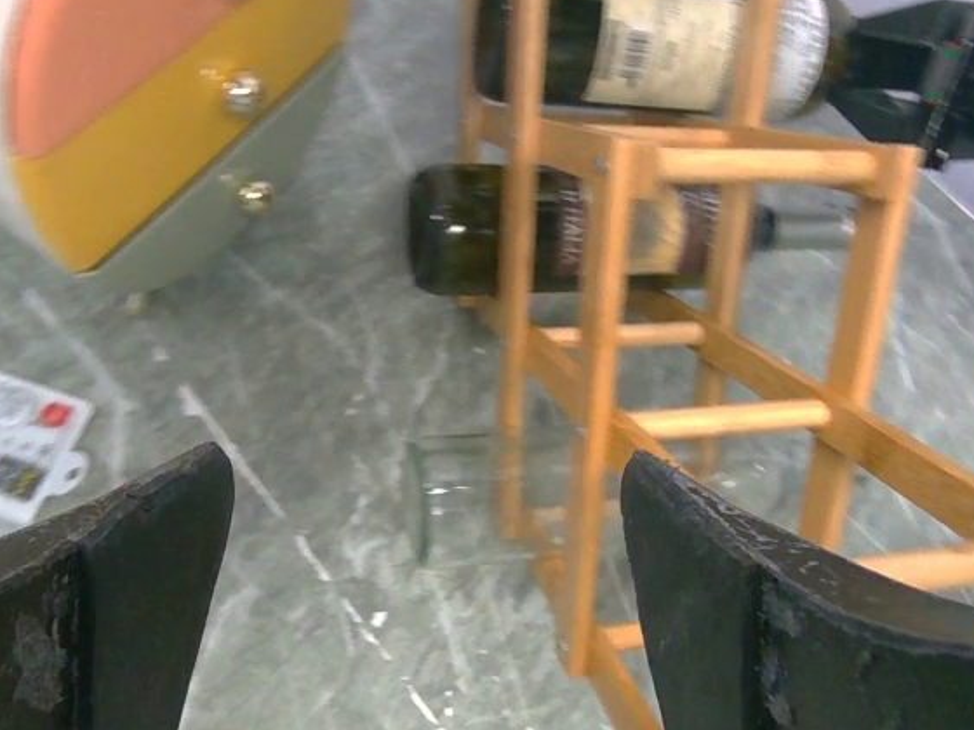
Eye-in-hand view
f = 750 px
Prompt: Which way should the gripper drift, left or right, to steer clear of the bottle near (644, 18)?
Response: left

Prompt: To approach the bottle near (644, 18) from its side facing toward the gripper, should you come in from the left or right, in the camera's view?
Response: left

